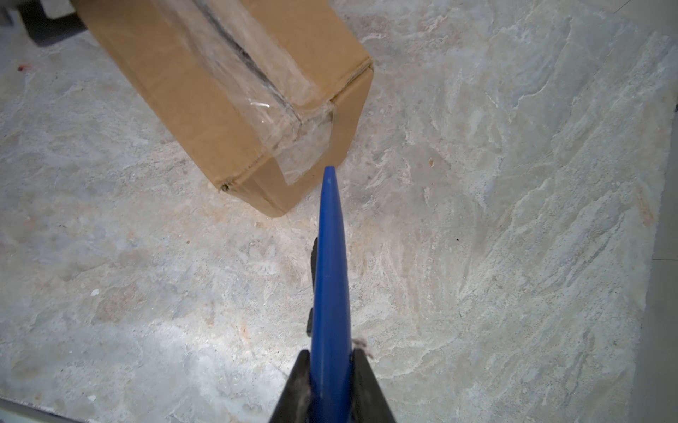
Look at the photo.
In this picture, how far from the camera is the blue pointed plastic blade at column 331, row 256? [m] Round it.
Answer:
0.10
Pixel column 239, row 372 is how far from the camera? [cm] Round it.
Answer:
29
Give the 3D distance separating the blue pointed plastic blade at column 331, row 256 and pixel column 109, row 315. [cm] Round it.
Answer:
33
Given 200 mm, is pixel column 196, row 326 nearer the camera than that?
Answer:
no
